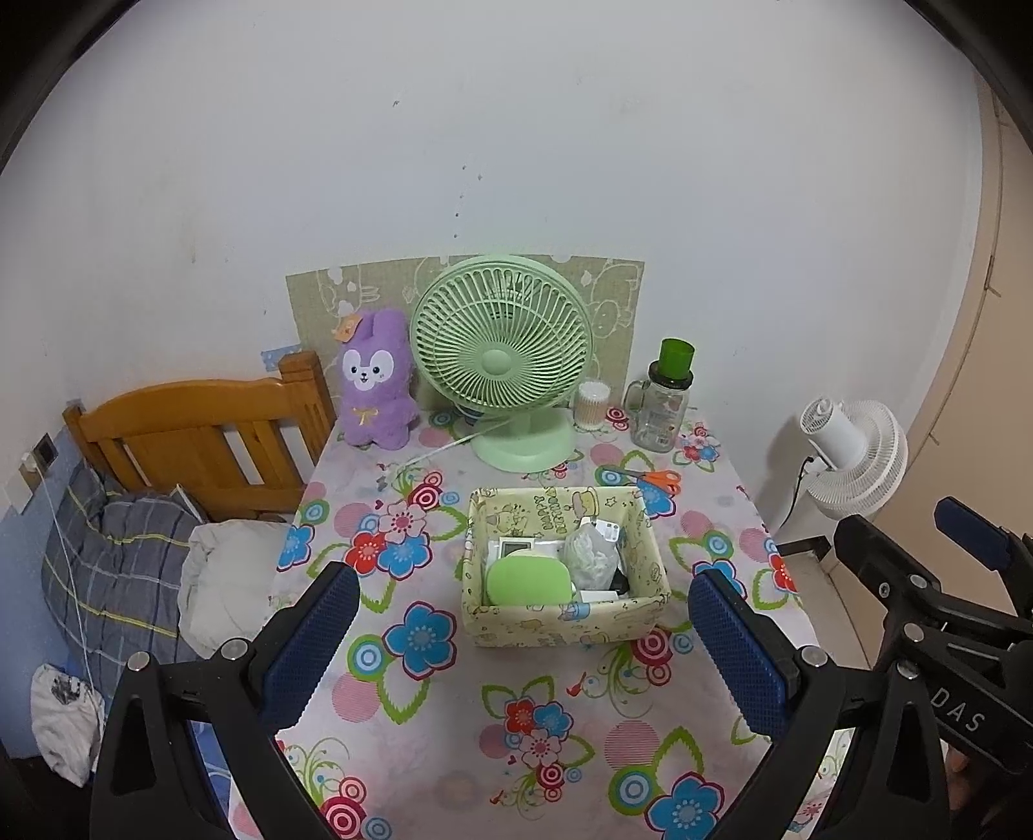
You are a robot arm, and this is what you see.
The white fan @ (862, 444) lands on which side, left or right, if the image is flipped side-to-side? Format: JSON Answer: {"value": "left"}
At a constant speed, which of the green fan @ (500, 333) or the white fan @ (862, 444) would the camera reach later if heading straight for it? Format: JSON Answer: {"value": "the white fan"}
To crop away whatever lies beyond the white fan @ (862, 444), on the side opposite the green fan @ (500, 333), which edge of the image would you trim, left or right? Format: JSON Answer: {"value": "right"}
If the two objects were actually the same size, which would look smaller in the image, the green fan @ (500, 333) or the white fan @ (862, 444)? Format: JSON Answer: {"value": "the white fan"}
